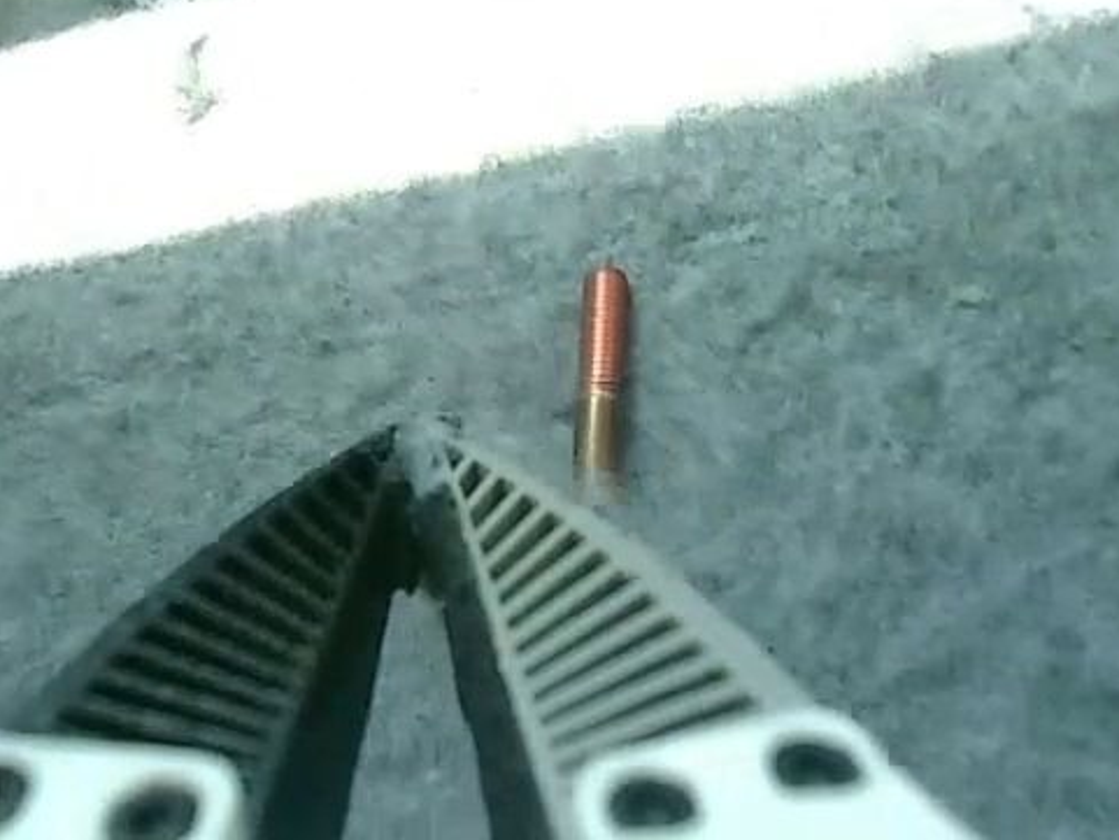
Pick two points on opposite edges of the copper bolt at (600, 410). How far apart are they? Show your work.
Actual size: about 4.9 cm
Edges: (597, 494), (606, 266)
Size in the image = sqrt((606 - 597)^2 + (494 - 266)^2) = 228 px
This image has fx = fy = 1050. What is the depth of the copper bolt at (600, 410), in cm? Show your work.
Depth = focal length * actual size / size in the image = 1050 * 4.9 / 228 = 22.6 cm
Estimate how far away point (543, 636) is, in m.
0.089
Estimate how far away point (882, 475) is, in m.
0.210
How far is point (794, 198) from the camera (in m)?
0.232
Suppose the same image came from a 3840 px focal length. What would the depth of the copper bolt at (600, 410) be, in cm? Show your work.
Depth = focal length * actual size / size in the image = 3840 * 4.9 / 228 = 82.5 cm
